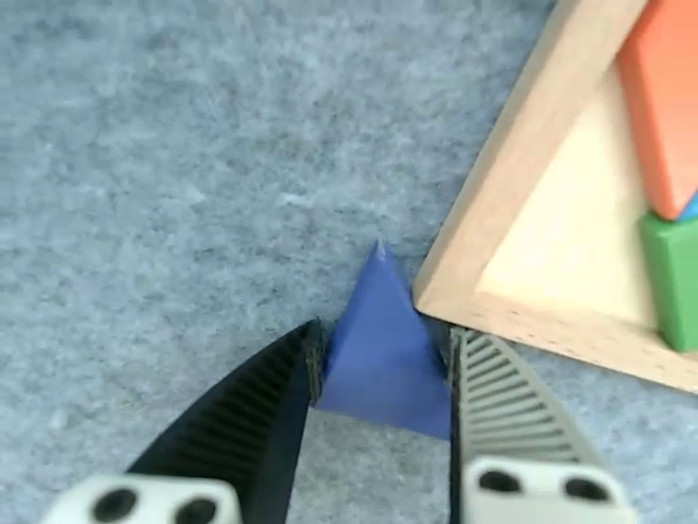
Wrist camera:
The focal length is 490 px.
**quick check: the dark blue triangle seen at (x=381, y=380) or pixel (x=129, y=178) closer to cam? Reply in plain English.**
Comparing the dark blue triangle seen at (x=381, y=380) with pixel (x=129, y=178), the nearer to the camera is pixel (x=129, y=178).

